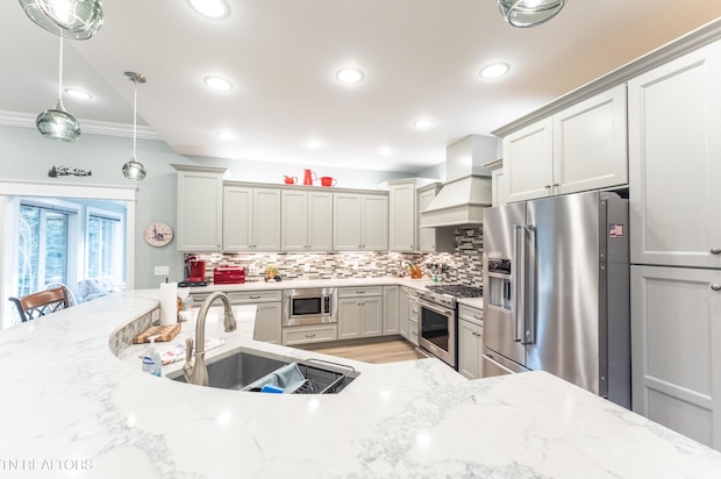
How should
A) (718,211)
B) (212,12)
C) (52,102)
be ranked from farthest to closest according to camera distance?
(52,102) > (212,12) > (718,211)

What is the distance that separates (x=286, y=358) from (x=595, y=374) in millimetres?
1670

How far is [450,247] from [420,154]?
1.34m

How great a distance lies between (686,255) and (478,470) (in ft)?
5.47

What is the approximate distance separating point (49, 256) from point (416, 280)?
5.89 m

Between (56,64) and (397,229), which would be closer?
(56,64)

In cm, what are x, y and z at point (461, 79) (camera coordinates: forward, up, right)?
(217, 117, 74)

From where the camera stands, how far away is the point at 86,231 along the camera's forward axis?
5.53m

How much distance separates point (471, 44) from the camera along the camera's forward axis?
5.86 feet

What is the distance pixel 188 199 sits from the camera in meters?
3.84

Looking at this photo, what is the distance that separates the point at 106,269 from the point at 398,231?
250 inches

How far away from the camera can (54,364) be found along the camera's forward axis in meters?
0.98

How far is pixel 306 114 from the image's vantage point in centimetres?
279

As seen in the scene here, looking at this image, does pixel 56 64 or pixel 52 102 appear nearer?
pixel 56 64

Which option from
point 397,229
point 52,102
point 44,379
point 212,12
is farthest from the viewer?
point 397,229

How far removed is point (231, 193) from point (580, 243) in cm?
385

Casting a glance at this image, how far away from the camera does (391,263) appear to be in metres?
5.06

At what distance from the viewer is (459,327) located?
2993 millimetres

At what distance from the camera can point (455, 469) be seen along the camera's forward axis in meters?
0.52

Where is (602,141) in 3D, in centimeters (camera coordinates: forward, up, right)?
(178, 59, 146)

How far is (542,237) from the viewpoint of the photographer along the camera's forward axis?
1.94 metres

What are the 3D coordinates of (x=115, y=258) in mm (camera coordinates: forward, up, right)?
(6745, -428, -5498)

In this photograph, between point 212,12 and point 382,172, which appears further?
point 382,172
